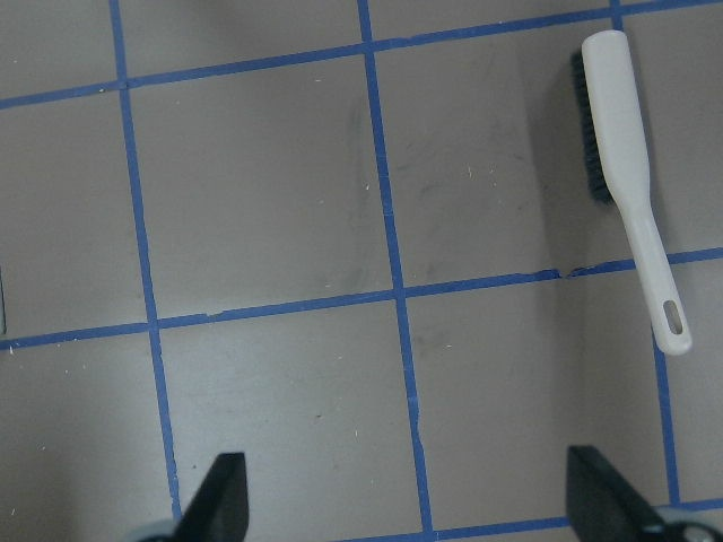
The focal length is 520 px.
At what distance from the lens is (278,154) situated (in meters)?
0.507

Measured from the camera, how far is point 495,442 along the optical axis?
1.661ft

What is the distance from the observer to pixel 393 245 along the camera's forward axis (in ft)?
1.657

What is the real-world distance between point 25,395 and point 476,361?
0.449 metres

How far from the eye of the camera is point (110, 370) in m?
0.519

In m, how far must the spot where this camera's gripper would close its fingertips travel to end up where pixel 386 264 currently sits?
0.352

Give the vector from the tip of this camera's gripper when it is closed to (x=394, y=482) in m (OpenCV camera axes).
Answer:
(0.019, 0.147, 0.350)

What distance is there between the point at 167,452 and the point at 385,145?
0.370 metres

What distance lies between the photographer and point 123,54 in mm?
510

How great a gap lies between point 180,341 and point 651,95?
508 millimetres

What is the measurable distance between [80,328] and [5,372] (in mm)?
91

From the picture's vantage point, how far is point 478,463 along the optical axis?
507 mm

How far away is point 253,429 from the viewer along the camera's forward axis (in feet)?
1.689

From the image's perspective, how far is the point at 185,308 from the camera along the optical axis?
0.515m

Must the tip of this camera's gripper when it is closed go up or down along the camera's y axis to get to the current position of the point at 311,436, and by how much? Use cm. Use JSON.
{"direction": "down", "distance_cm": 10.2}

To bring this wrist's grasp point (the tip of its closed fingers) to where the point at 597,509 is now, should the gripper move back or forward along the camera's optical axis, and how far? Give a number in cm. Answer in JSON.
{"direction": "back", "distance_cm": 3.4}

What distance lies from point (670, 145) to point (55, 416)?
65.3 cm

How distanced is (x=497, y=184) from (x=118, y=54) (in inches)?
15.32

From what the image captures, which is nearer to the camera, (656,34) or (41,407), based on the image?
(656,34)

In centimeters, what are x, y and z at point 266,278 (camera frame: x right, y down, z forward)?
(-9.4, 0.5, 51.1)

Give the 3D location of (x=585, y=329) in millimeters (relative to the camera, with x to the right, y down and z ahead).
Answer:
(213, 54, 500)

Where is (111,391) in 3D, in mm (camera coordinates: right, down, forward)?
(-250, 117, 520)

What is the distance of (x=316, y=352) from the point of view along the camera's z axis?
51.1cm
